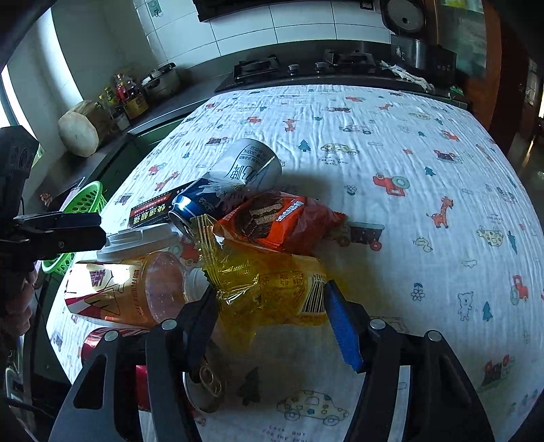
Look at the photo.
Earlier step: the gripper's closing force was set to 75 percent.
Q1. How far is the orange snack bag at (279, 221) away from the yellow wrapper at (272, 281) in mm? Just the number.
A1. 49

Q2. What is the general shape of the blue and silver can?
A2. The can is cylindrical.

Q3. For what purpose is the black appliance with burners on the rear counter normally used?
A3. It is normally used for cooking food by heating pots and pans.

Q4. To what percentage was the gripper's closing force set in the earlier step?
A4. 75 percent

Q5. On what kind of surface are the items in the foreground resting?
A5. They are resting on a table covered with a white cloth patterned with small vehicles, trees and animals.

